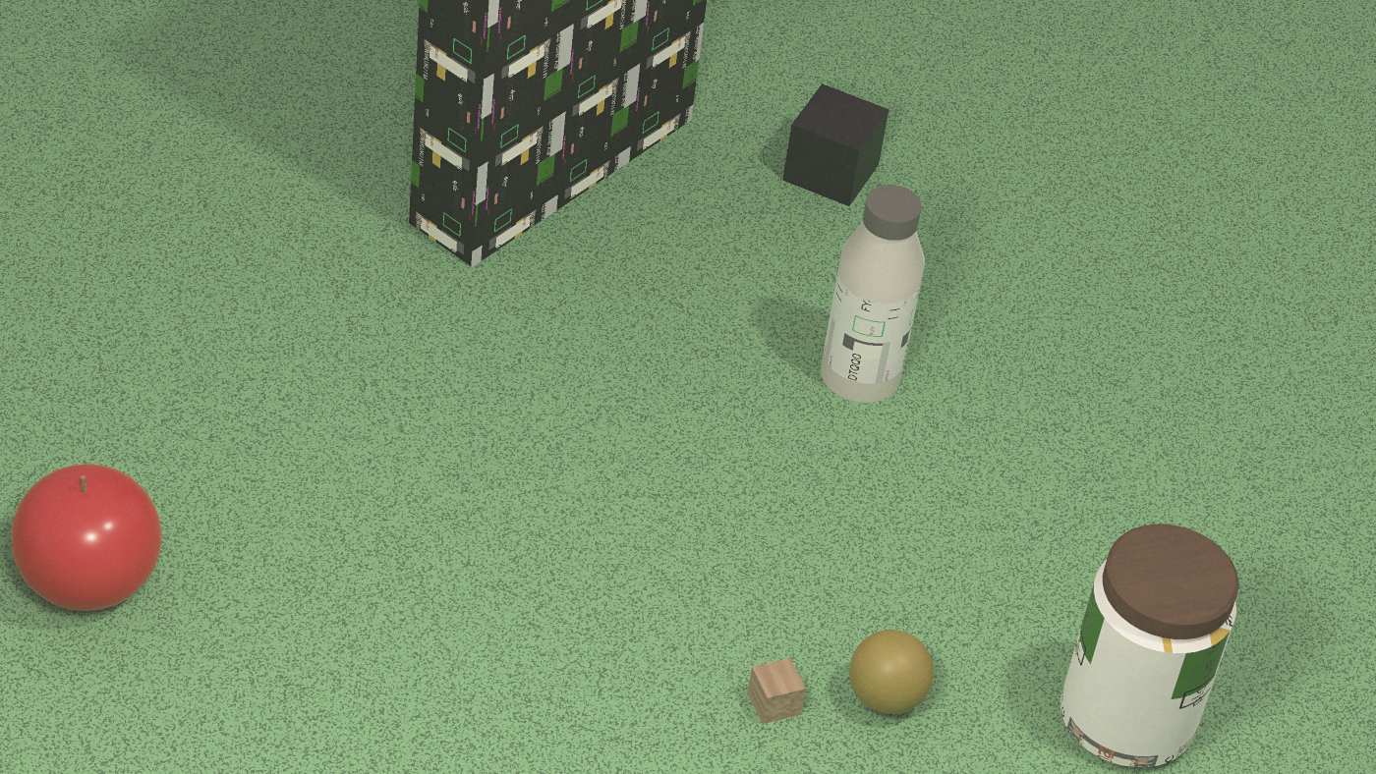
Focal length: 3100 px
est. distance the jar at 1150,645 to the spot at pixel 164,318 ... 0.59 meters
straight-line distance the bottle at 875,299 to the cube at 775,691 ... 0.24 meters
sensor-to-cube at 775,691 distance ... 1.55 meters
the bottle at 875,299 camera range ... 1.68 meters
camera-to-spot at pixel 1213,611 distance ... 1.49 meters
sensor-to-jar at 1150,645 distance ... 1.50 meters
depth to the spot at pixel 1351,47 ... 2.00 meters
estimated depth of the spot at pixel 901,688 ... 1.55 meters
